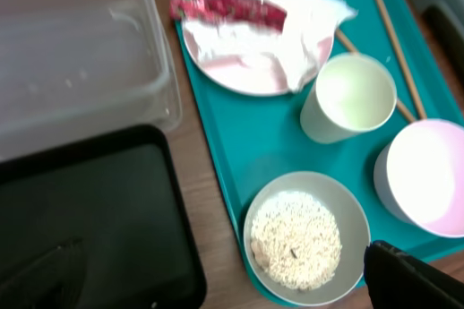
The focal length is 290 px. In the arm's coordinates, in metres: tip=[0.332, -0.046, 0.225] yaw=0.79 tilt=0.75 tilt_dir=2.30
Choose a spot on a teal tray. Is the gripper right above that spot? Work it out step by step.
Teal tray: at (261, 147)
Spot straight below the gripper: (213, 241)
Offset right in the image ≈ 0.053 m
Offset up in the image ≈ 0.104 m
Image right, in the arm's axes = (cos(yaw), sin(yaw)) = (cos(0.79), sin(0.79)) = (0.704, 0.710)
Image up, in the arm's axes = (-sin(yaw), cos(yaw)) = (-0.710, 0.704)
Move = offset right * image right + offset up * image up = 0.053 * (0.704, 0.710) + 0.104 * (-0.710, 0.704) = (-0.037, 0.111) m
Target = tip + move = (0.332, -0.046) + (-0.037, 0.111) = (0.295, 0.065) m
Length of the move = sqrt((-0.037)^2 + 0.111^2) = 0.117 m
Lined up (within 0.02 m)? 0.117 >= 0.02, so no
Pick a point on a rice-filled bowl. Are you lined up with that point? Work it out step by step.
Rice-filled bowl: at (307, 229)
Spot straight below the gripper: (213, 241)
Offset right in the image ≈ 0.099 m
Offset up in the image ≈ 0.012 m
Image right, in the arm's axes = (cos(yaw), sin(yaw)) = (cos(0.79), sin(0.79)) = (0.704, 0.710)
Image up, in the arm's axes = (-sin(yaw), cos(yaw)) = (-0.710, 0.704)
Move = offset right * image right + offset up * image up = 0.099 * (0.704, 0.710) + 0.012 * (-0.710, 0.704) = (0.061, 0.079) m
Target = tip + move = (0.332, -0.046) + (0.061, 0.079) = (0.393, 0.033) m
Length of the move = sqrt(0.061^2 + 0.079^2) = 0.100 m
Lined up (within 0.02 m)? 0.100 >= 0.02, so no
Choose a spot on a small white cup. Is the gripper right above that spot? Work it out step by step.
Small white cup: at (348, 107)
Spot straight below the gripper: (213, 241)
Offset right in the image ≈ 0.151 m
Offset up in the image ≈ 0.146 m
Image right, in the arm's axes = (cos(yaw), sin(yaw)) = (cos(0.79), sin(0.79)) = (0.704, 0.710)
Image up, in the arm's axes = (-sin(yaw), cos(yaw)) = (-0.710, 0.704)
Move = offset right * image right + offset up * image up = 0.151 * (0.704, 0.710) + 0.146 * (-0.710, 0.704) = (0.003, 0.210) m
Target = tip + move = (0.332, -0.046) + (0.003, 0.210) = (0.335, 0.164) m
Length of the move = sqrt(0.003^2 + 0.210^2) = 0.210 m
Lined up (within 0.02 m)? 0.210 >= 0.02, so no
